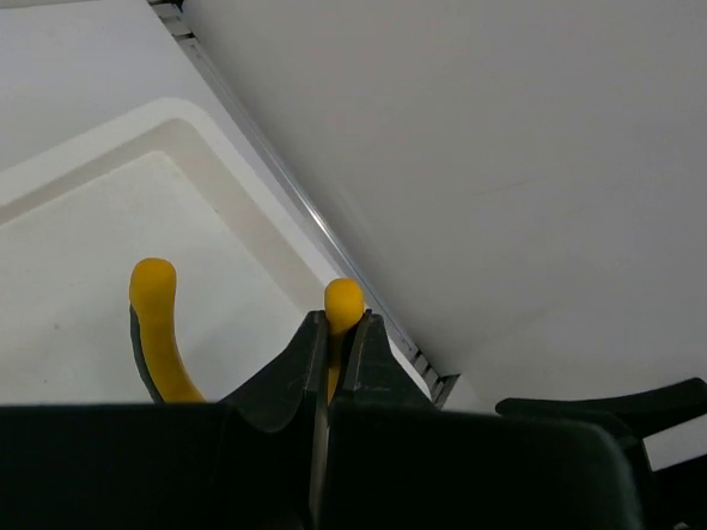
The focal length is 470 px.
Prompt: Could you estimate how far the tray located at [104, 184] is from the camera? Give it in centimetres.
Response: Close to 26.7 centimetres.

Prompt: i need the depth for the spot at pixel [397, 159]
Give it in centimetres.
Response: That's 65.3 centimetres.

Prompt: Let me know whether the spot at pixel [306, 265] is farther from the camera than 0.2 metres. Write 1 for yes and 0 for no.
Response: 1

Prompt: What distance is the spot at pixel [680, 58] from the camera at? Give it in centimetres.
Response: The depth is 44.0 centimetres.

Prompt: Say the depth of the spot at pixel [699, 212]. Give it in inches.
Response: Around 19.3 inches.

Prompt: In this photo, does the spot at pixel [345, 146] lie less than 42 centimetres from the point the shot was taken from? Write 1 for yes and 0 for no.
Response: 0

